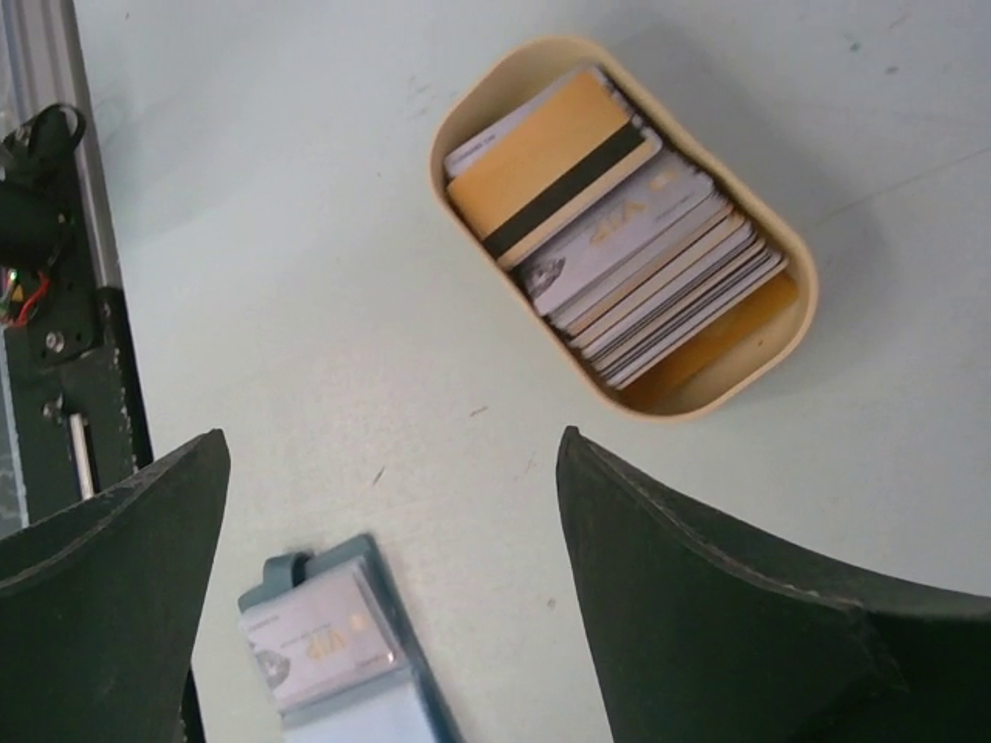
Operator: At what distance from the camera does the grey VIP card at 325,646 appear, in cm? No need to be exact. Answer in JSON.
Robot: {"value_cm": 38}
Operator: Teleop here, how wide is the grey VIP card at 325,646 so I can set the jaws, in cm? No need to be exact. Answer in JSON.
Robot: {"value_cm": 6}
